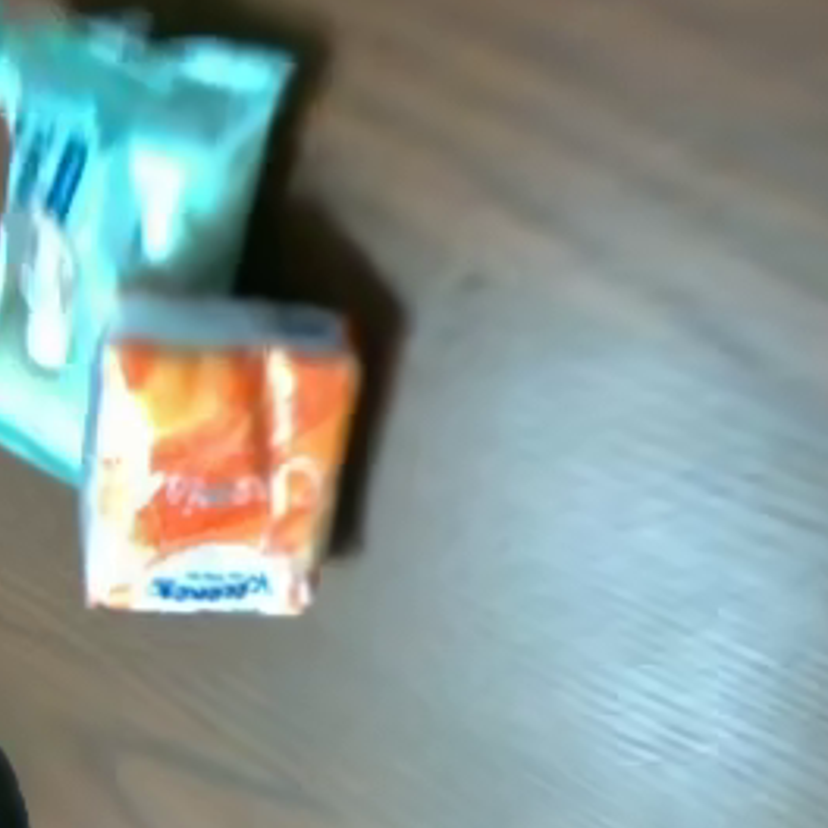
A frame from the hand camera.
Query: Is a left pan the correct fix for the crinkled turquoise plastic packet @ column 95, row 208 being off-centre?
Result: yes
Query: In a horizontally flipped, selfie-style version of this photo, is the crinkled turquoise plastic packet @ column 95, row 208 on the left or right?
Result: right
